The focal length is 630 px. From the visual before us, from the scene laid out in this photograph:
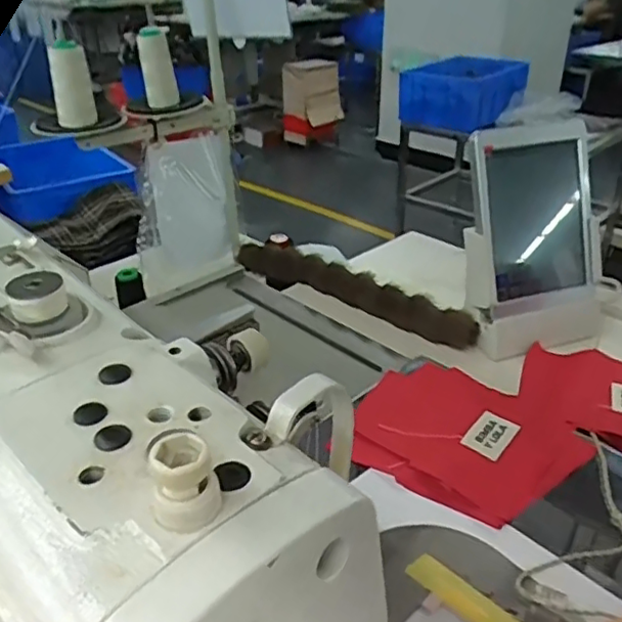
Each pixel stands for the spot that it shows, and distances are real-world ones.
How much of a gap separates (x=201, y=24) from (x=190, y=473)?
90.0 centimetres

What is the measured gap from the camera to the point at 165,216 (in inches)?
39.16

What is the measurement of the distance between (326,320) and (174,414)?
0.562 metres

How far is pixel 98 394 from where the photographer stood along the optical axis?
0.231m

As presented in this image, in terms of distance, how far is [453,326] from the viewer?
2.428 ft

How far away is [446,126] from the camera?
90.91 inches

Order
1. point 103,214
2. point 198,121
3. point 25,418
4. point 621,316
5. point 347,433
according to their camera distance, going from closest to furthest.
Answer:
point 25,418
point 347,433
point 621,316
point 198,121
point 103,214

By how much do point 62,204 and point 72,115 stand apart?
859mm

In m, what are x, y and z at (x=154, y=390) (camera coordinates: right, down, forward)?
(-0.057, 0.029, 0.233)

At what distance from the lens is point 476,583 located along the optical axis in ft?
1.504

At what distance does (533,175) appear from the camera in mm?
750

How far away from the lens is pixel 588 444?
1.923 ft

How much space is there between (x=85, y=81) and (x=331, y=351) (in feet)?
1.607

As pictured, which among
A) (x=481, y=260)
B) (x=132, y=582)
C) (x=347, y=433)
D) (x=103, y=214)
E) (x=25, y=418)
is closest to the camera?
(x=132, y=582)

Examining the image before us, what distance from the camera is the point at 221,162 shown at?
100.2cm

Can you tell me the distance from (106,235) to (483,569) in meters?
1.320

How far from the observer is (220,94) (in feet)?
3.125

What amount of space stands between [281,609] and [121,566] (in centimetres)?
4.8

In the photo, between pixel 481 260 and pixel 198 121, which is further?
pixel 198 121

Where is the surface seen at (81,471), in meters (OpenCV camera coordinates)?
(-0.072, 0.050, 0.199)

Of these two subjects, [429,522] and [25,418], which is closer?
[25,418]

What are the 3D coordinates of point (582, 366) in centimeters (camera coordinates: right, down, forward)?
(30.1, 6.2, 70.3)

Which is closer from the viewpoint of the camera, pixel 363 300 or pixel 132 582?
pixel 132 582
